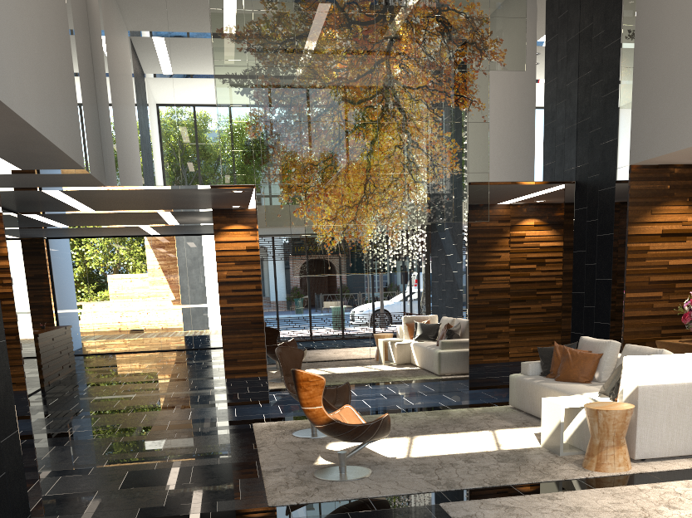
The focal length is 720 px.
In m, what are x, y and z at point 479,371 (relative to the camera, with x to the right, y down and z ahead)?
(2.25, 1.85, 11.95)

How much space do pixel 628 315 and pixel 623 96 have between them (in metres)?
2.56

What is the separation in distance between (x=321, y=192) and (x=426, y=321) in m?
2.37

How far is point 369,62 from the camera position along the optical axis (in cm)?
891

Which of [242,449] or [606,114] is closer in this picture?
[242,449]

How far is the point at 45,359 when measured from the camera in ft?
40.6

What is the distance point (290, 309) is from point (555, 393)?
3791mm

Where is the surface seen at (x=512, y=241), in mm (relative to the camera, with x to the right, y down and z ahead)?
(2963, -303, 13167)

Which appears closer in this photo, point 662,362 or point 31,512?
point 31,512

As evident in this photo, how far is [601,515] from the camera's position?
443 cm

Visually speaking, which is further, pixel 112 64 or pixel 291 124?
pixel 112 64

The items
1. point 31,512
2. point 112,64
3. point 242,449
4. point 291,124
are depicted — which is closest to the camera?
point 31,512

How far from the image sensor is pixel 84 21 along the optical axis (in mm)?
9025

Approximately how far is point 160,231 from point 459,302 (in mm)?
9007

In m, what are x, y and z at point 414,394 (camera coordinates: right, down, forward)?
(0.95, 1.84, 9.77)

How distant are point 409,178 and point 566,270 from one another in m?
3.01

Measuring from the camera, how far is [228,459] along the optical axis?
643cm

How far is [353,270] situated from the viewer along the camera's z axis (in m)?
8.80

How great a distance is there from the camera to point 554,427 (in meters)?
6.16

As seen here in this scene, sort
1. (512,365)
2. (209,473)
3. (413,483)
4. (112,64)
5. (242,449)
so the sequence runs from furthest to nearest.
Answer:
(512,365) > (112,64) > (242,449) > (209,473) > (413,483)

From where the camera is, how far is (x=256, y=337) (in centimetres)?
1240

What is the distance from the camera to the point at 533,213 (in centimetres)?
1326

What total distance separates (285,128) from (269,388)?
3.24 meters
